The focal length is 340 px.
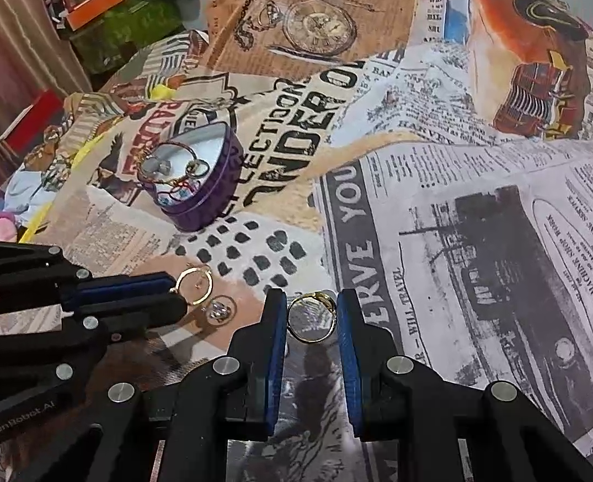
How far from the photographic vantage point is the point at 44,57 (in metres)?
1.23

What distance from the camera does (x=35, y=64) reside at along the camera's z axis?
121.0 centimetres

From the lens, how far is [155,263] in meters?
0.22

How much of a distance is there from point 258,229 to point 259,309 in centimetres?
5.2

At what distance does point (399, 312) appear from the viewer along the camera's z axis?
0.17 meters

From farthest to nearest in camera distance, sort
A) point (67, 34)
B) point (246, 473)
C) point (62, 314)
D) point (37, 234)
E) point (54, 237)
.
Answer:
point (67, 34)
point (37, 234)
point (54, 237)
point (62, 314)
point (246, 473)

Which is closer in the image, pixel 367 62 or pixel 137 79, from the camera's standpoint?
pixel 367 62

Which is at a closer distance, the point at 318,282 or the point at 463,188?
the point at 318,282

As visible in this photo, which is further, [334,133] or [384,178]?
[334,133]

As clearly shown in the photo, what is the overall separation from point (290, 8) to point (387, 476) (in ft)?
2.08

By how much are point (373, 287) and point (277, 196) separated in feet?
0.29

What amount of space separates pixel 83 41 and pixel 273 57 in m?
1.45

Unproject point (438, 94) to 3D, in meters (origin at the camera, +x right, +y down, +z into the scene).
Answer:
(0.147, -0.150, 0.307)

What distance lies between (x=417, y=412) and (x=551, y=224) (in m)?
0.20

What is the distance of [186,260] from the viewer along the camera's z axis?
0.21 m

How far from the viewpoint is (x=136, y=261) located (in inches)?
10.58

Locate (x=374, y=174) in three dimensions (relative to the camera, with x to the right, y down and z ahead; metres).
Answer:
(0.051, -0.043, 0.216)

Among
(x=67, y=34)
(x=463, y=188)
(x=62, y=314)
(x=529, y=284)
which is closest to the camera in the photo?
(x=529, y=284)

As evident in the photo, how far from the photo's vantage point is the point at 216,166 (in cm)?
27.1

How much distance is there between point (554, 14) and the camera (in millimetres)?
354

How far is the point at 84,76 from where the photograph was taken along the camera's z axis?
1.45m

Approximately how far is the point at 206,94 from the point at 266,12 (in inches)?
7.21

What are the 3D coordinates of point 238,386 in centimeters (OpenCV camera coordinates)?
(-1.4, 3.5, 7.6)
